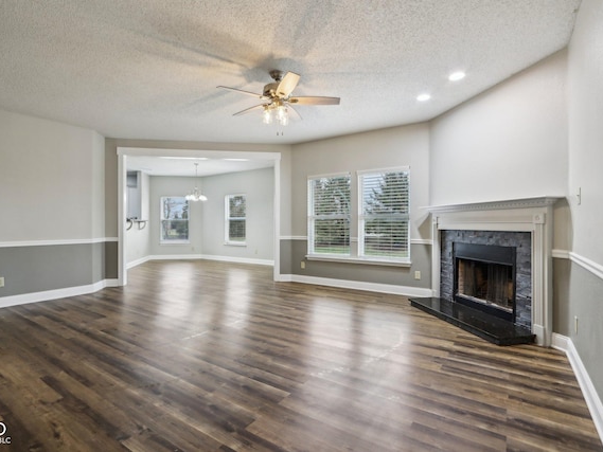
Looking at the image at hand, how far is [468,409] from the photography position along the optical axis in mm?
1976

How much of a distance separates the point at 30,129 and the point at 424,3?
5345 millimetres

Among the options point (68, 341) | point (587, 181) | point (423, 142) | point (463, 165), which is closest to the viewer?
point (587, 181)

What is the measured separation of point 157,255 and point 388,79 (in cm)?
902

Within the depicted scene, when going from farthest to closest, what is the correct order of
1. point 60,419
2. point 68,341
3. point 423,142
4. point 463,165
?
point 423,142 > point 463,165 > point 68,341 > point 60,419

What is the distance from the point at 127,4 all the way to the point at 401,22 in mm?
2023

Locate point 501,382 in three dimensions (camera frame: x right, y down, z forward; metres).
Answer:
(1.45, 1.13, 2.31)

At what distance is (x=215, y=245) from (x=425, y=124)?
726 centimetres

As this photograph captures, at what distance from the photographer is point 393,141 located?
204 inches

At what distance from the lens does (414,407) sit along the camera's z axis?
200 cm

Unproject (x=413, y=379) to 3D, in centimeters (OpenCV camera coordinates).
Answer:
(83, 113, 235)

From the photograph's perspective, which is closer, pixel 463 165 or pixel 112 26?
pixel 112 26

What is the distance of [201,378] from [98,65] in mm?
3075

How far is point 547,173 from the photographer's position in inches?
120

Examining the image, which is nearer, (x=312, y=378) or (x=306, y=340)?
(x=312, y=378)

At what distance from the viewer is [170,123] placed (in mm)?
4954

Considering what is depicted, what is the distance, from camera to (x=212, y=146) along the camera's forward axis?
6126 mm

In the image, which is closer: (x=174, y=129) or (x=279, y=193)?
(x=174, y=129)

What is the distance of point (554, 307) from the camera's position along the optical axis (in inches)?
118

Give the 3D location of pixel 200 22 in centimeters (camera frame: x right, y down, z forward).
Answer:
(-78, -157, 246)

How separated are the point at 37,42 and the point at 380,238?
15.8 feet

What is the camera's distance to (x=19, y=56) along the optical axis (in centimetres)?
294

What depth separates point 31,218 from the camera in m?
4.67
